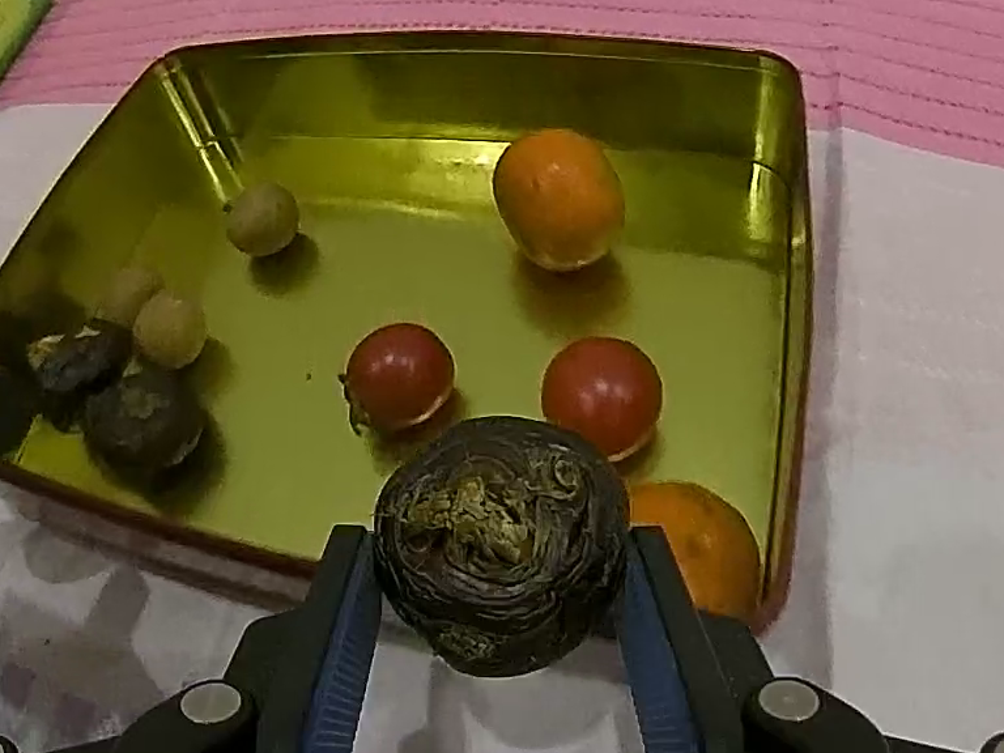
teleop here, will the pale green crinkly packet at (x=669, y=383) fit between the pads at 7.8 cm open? The camera can't see the pale green crinkly packet from here.
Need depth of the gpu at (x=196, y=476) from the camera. I can't find the gpu in this picture.
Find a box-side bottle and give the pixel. I don't see any box-side bottle in this image.
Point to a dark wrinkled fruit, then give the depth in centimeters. (x=497, y=561), 10.7 cm
